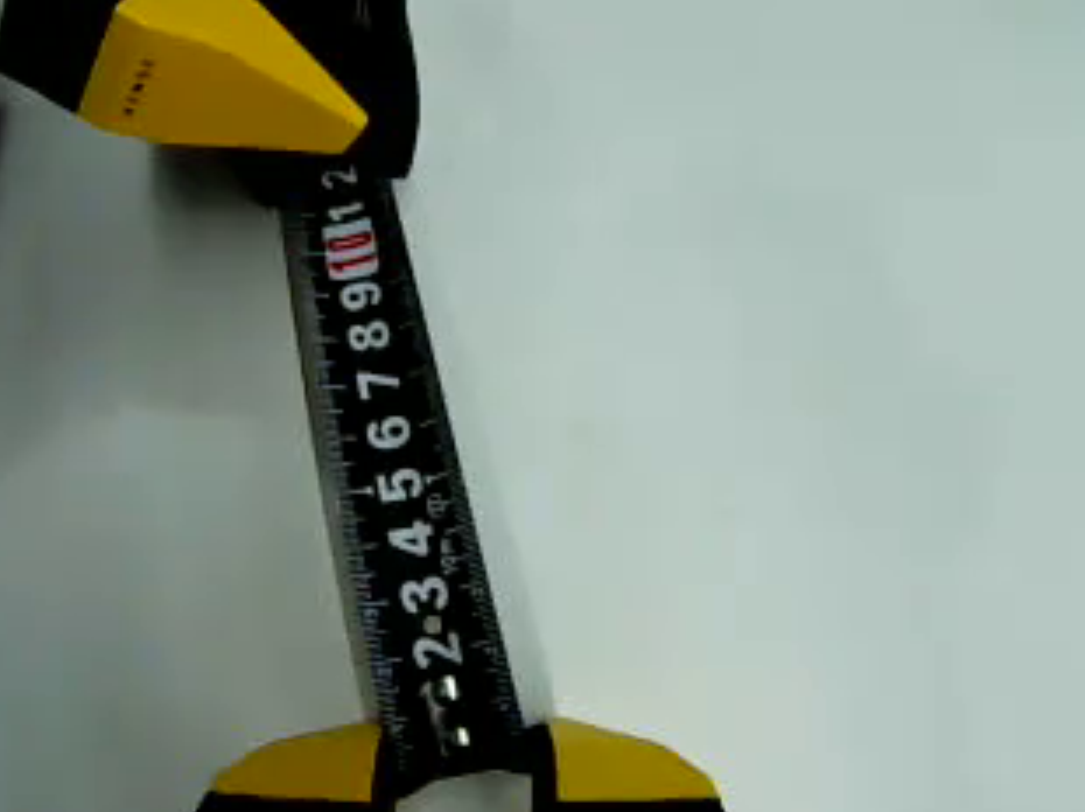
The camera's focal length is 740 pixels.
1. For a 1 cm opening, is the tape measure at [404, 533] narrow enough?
no
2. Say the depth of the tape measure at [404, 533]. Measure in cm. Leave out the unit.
11.6
